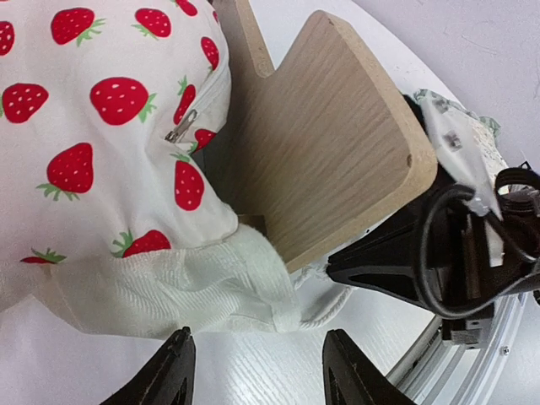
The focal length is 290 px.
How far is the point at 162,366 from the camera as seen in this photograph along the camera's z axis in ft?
0.223

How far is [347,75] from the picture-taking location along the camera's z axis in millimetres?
90

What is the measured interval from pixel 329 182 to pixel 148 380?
86 millimetres

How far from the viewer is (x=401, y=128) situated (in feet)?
0.243

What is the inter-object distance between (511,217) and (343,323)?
0.134 m

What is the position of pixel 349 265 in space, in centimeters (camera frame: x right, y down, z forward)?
(5.3, 4.1, 16.7)

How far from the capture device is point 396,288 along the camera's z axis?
162 millimetres

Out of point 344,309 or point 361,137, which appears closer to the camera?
point 361,137

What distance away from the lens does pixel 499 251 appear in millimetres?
99

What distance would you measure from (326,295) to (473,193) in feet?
0.450

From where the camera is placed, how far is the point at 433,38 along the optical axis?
51.7cm

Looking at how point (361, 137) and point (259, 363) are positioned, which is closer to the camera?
point (361, 137)

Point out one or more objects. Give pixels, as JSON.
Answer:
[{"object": "strawberry-print cushion", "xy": [93, 126]}]

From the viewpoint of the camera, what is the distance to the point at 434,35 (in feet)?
1.670

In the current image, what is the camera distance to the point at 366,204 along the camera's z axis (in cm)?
8.6

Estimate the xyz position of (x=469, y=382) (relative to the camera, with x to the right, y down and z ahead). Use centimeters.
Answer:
(19.2, 17.1, 17.9)

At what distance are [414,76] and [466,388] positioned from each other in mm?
506

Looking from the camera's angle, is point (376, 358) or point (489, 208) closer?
point (489, 208)
